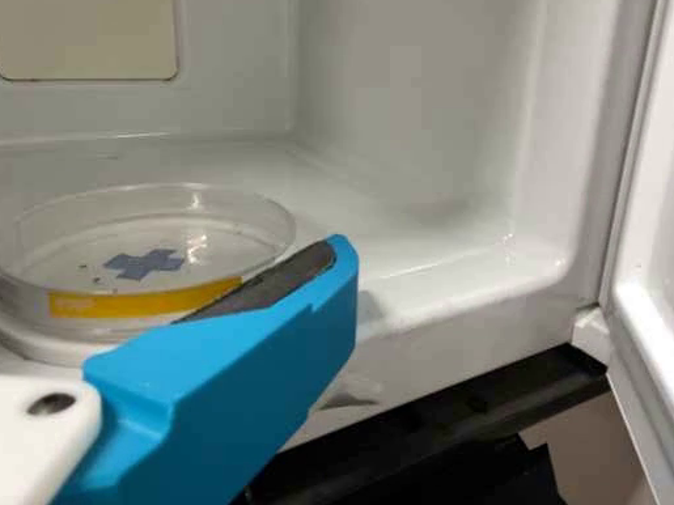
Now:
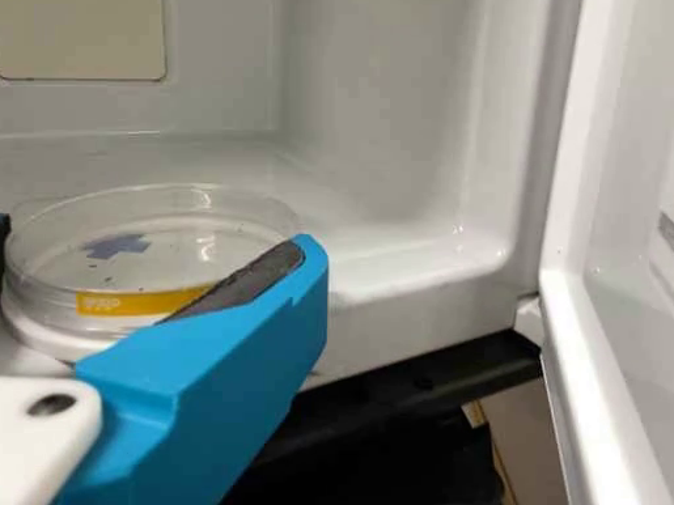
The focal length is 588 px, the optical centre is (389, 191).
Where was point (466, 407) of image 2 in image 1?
[524, 430]
